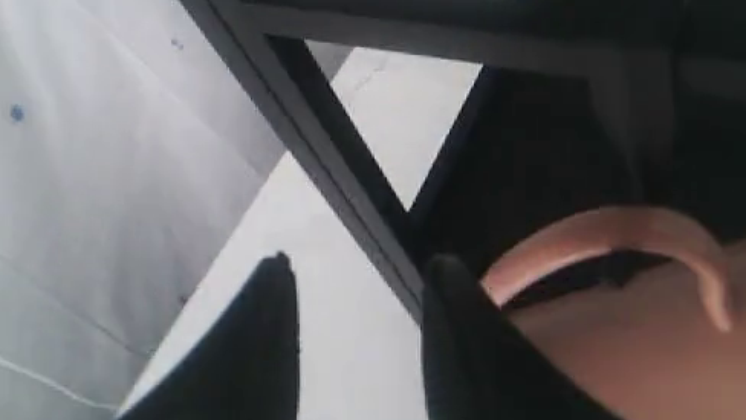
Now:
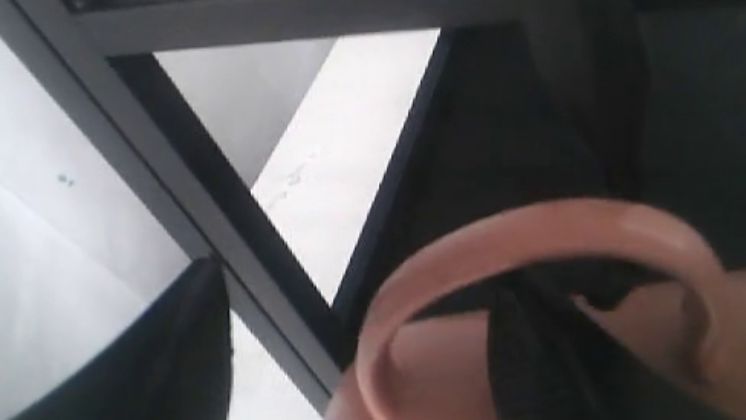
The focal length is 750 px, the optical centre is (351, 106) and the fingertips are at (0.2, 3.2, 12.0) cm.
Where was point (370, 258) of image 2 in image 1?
[440, 177]
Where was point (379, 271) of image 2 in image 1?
[451, 190]
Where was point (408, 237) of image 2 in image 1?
[476, 168]
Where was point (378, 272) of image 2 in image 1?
[449, 191]
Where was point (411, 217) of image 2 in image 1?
[480, 153]
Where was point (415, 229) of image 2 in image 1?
[482, 165]
